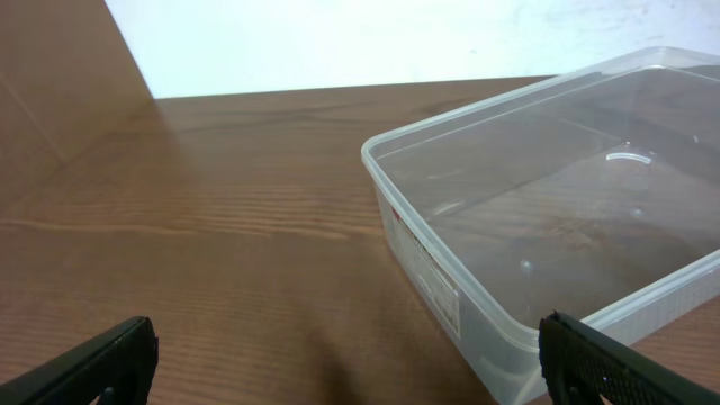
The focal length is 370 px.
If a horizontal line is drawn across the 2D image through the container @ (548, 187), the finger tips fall below it.
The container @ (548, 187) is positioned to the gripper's right.
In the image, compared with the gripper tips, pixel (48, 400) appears lower.
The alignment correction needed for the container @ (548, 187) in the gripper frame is 18.3cm right and 7.1cm down.
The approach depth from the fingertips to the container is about 25.8cm.
